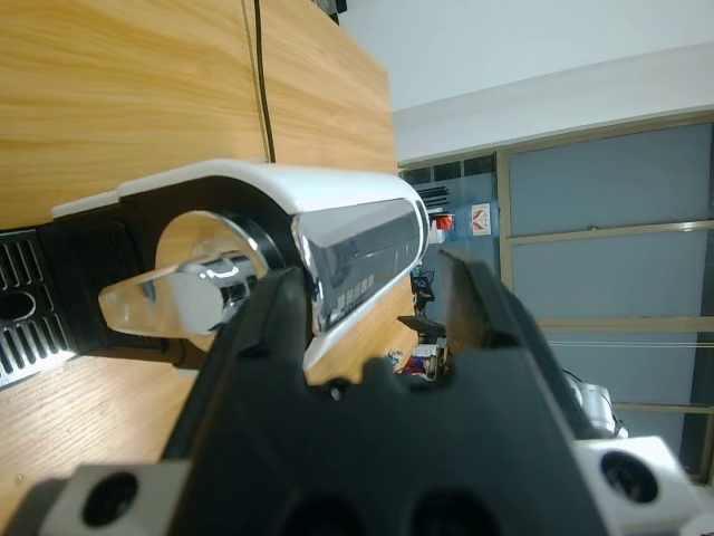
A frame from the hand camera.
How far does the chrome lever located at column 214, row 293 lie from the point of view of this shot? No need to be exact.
about 0.12 meters

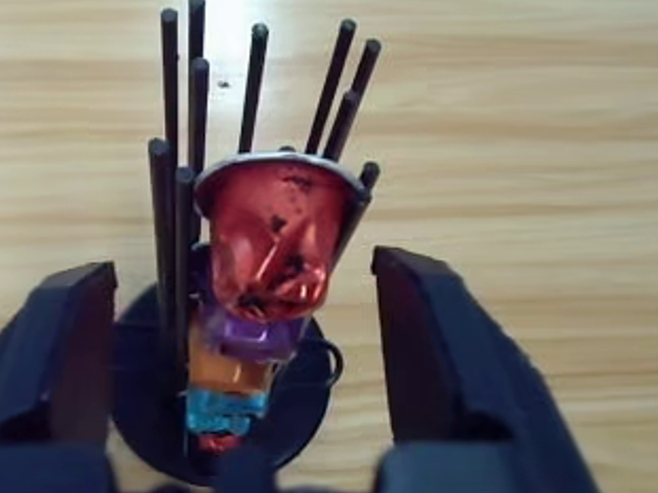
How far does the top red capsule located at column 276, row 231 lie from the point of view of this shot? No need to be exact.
about 0.12 meters

